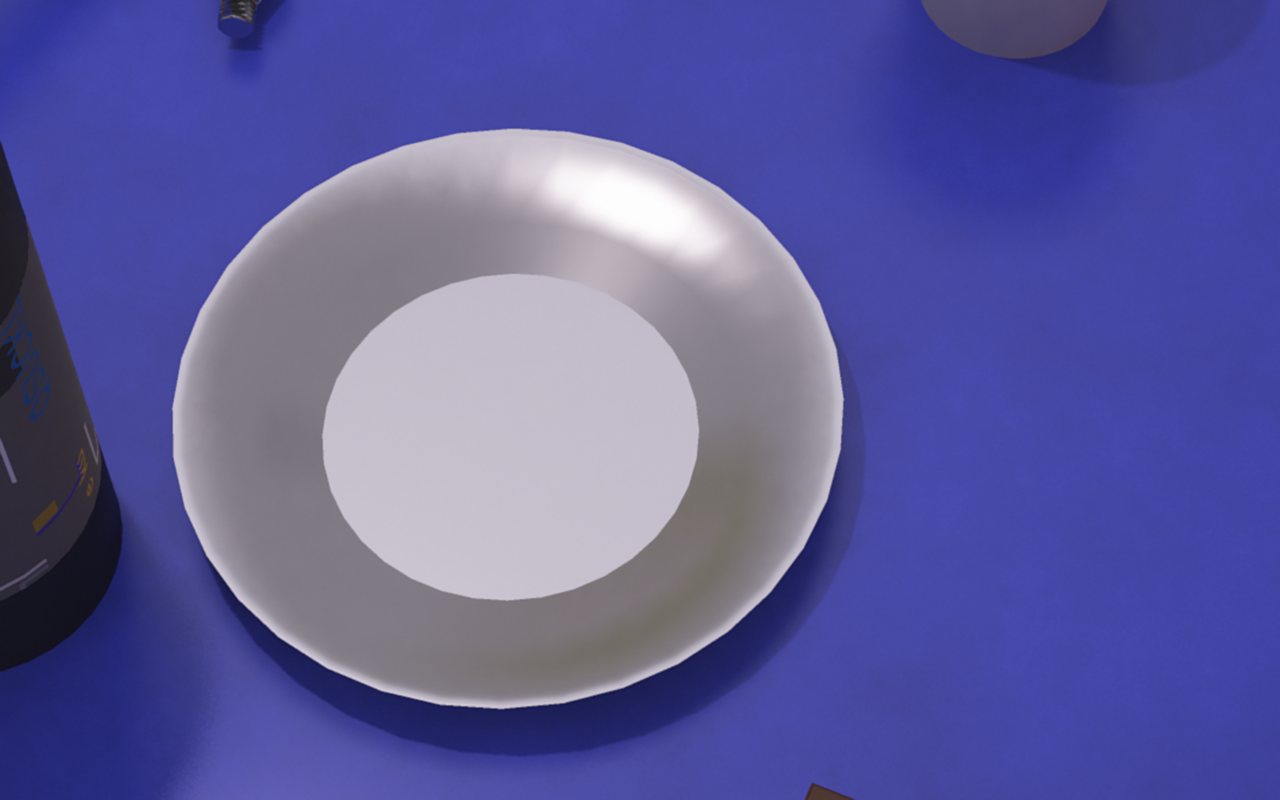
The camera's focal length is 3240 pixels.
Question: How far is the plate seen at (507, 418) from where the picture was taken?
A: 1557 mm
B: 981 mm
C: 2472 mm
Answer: B

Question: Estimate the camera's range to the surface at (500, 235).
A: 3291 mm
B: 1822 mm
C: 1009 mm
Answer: C

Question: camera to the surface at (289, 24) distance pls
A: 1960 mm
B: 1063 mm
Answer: B

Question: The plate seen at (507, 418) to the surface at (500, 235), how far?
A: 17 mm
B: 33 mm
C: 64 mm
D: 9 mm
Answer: C

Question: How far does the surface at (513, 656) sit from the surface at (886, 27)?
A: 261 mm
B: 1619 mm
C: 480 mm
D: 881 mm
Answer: A

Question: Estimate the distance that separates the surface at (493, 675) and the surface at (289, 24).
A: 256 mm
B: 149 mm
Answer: A

